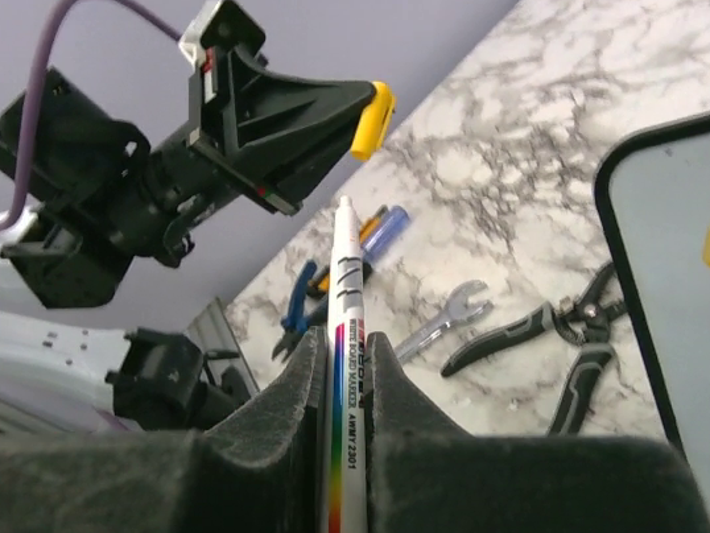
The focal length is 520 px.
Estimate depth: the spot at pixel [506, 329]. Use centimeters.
40.9
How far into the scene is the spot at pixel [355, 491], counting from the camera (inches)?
3.7
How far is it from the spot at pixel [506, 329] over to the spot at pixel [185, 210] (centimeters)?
25.6
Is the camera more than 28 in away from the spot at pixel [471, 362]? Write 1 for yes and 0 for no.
0
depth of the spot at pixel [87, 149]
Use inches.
12.6
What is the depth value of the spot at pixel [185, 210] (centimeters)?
33.5
